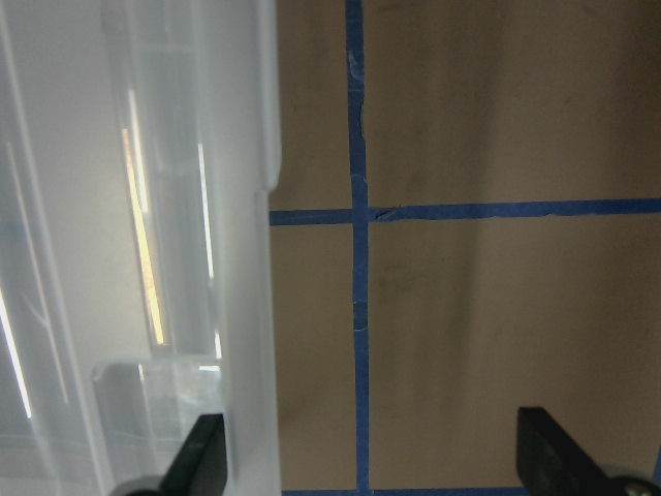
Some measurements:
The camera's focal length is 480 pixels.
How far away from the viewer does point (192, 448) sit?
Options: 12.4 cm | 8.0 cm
12.4 cm
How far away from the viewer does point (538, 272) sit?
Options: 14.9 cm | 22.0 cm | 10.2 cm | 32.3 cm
32.3 cm
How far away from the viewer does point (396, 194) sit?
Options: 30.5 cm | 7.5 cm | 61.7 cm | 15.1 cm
30.5 cm
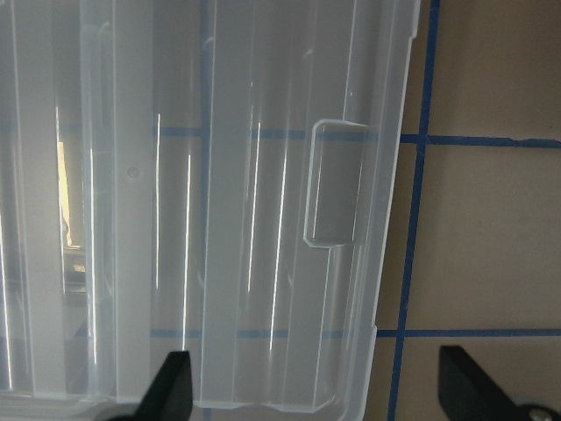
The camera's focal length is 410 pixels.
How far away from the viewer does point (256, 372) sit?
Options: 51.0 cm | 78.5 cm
51.0 cm
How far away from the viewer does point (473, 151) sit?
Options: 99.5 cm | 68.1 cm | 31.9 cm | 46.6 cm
46.6 cm
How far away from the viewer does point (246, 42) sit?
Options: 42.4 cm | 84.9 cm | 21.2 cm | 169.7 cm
42.4 cm
